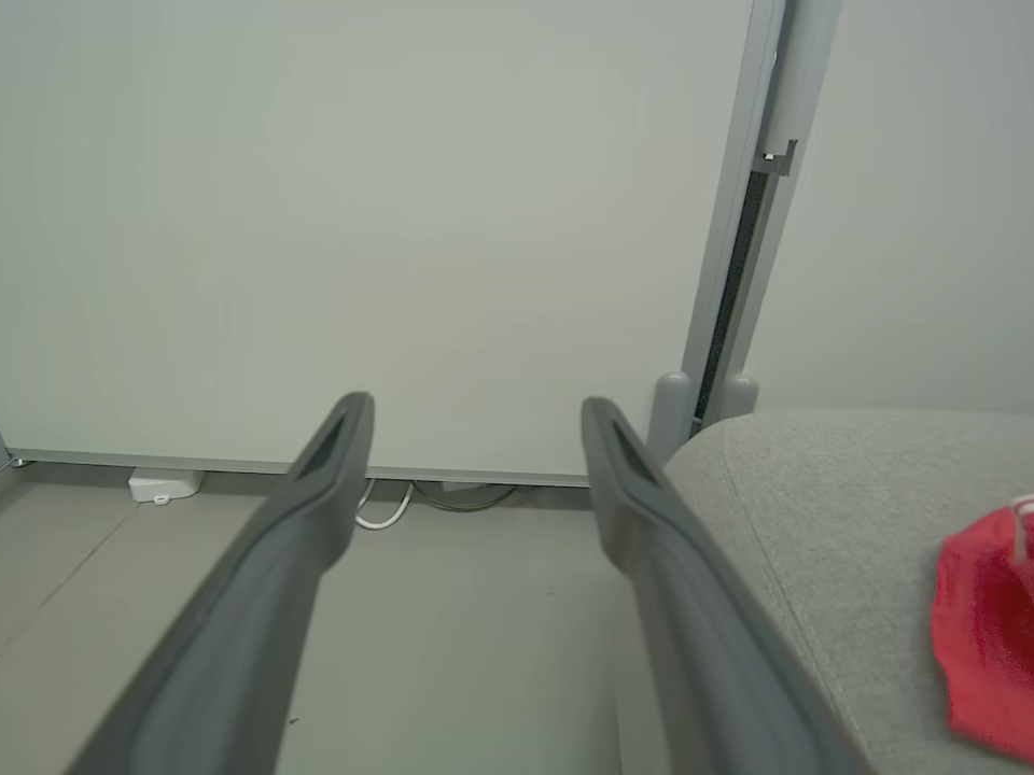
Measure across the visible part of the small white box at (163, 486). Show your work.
True span ≈ 9.7 cm
Edge pixels: (129, 485), (198, 488)
Span in pixels = √((198 - 129)² + (488 - 485)²) = 69 px
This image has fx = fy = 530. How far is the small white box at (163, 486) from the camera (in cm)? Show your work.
Distance = focal length × true span / span in pixels = 530 × 9.7 / 69 = 74.5 cm
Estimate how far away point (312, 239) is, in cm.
57.9
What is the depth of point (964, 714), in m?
0.161
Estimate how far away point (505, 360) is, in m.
0.638
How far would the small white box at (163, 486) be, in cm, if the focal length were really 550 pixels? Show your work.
Distance = focal length × true span / span in pixels = 550 × 9.7 / 69 = 77.3 cm
